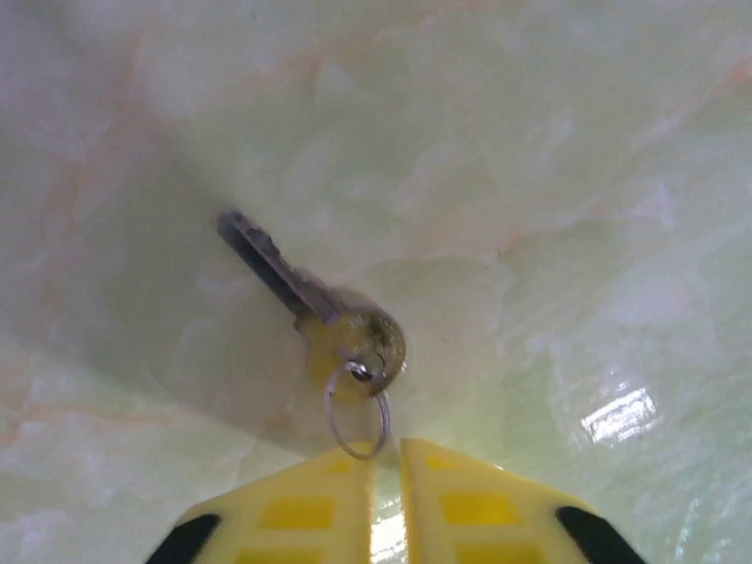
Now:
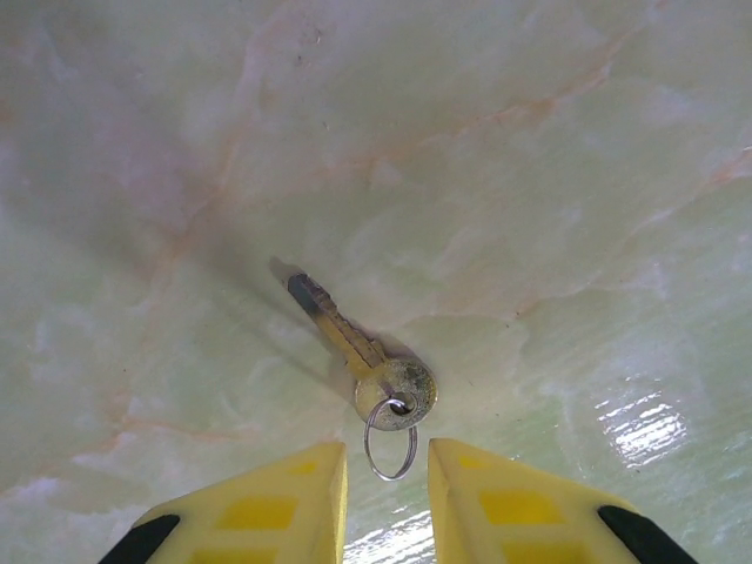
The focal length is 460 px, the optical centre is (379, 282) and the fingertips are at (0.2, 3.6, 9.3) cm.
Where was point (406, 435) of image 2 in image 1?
[374, 405]
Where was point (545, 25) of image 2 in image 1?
out of view
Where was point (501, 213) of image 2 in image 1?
[475, 126]
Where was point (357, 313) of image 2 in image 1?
[306, 258]
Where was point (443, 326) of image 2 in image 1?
[410, 271]
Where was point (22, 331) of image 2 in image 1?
out of view
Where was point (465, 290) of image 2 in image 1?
[436, 226]
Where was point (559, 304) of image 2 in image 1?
[548, 240]
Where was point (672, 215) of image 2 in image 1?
[680, 124]
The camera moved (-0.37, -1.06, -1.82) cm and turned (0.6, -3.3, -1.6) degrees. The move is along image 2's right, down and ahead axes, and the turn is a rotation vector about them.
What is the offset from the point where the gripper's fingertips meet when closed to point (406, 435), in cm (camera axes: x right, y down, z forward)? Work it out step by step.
Same point in image 1: (374, 405)
Lens distortion: small
With the camera's turn undone = (374, 405) rotated by (-0.6, 3.3, 1.6) degrees = (397, 410)
Disparity in y = 410 − 435 = -25 px
Pixels from centre = 410 − 282 = 128 px
Depth = (focal length × move down − pixels from centre × move ahead) / disparity = (460 × (-1.06) − 128 × (-1.82)) / (-25) = (-487.6 − (-232.96)) / (-25) = -254.64 / (-25) = 10.2 cm
Right of the camera = (x − centre x) × depth / focal length = (406 − 379) × 10.2 / 460 = 0.6 cm
Down from the camera = (y − centre y) × depth / focal length = (435 − 282) × 10.2 / 460 = 3.4 cm
Offset = (right, down, depth) − fingertips = (0.6, 3.4, 10.2) − (0.2, 3.6, 9.3) = (0.4, -0.2, 0.9) cm
Between the fingers? maybe
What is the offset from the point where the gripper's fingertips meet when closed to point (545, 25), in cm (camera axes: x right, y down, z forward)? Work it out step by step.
Same point in image 1: out of view, so can't triangulate
Depth by eye ≈ 8.4 cm
Right of the camera = (x − centre x) × depth / focal length = (545 − 379) × 8.4 / 460 = 3.0 cm
Down from the camera = (y − centre y) × depth / focal length = (25 − 282) × 8.4 / 460 = -4.7 cm
Offset = (right, down, depth) − fingertips = (3.0, -4.7, 8.4) − (0.2, 3.6, 9.3) = (2.8, -8.3, -0.9) cm
Between the fingers? no
